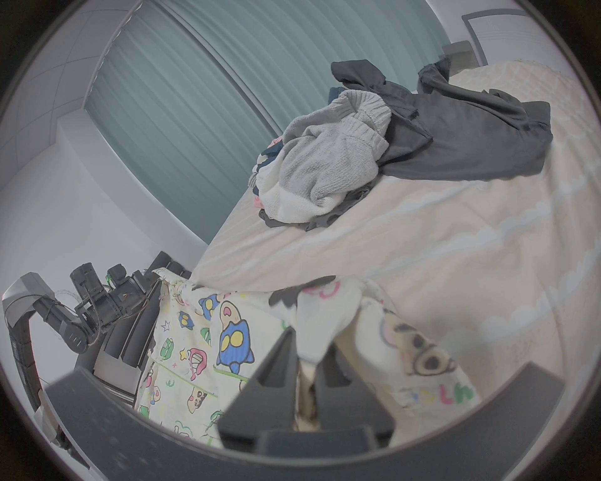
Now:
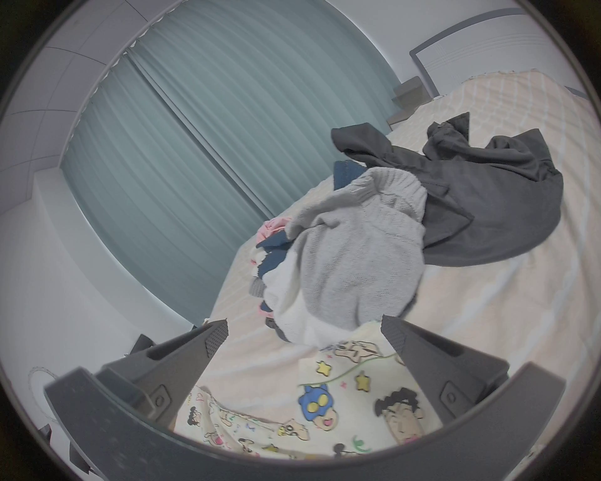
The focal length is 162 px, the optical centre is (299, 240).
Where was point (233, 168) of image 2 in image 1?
[260, 98]
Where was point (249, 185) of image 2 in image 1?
[274, 116]
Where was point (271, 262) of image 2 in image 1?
[268, 162]
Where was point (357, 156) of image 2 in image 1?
[350, 85]
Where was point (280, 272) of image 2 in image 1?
[270, 165]
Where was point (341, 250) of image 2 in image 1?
[314, 149]
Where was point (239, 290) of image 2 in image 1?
[249, 203]
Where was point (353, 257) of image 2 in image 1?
[319, 152]
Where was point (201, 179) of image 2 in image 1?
[227, 108]
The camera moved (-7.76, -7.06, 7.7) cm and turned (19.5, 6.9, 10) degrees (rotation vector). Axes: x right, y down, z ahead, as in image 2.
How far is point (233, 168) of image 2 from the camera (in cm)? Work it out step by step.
In image 1: (260, 98)
Lens distortion: too large to triangulate
Depth by eye ≈ 109.5 cm
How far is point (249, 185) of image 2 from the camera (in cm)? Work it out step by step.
In image 1: (274, 116)
Lens distortion: too large to triangulate
Depth by eye ≈ 116.5 cm
